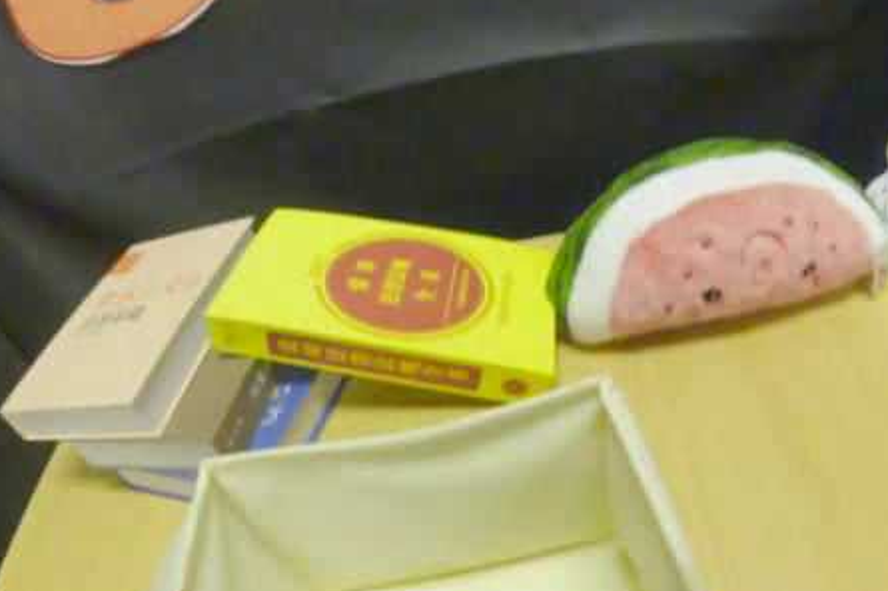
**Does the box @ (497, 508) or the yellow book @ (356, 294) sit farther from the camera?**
The more distant is the yellow book.

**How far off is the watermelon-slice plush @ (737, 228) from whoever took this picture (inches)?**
Maybe 16.4 inches.

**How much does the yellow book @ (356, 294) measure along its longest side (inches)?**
Around 9.9 inches long.

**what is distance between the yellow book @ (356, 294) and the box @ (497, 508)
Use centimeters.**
Roughly 24.1 centimeters in a straight line.

